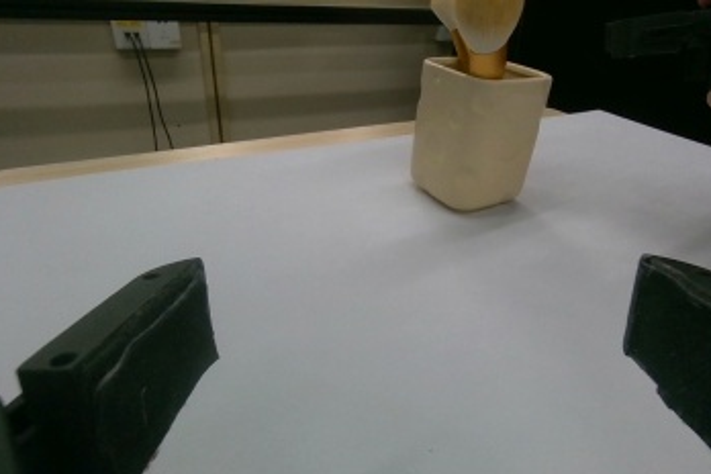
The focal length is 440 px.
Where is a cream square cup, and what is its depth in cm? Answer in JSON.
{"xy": [477, 115], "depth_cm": 32.1}
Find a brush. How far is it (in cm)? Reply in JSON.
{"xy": [483, 39], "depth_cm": 28.6}
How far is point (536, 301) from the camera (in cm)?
27.7
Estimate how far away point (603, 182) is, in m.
0.449
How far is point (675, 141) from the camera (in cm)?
59.3
